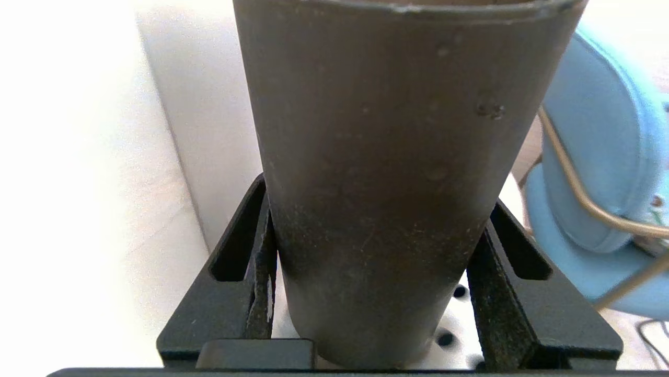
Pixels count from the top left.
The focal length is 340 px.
> How far back from the lens is the spot at pixel (x=574, y=148)?
0.69 meters
> How far back from the lens is the spot at pixel (x=164, y=268)?
0.13 meters
> How far back from the lens is the spot at pixel (x=181, y=239)?
0.12 meters
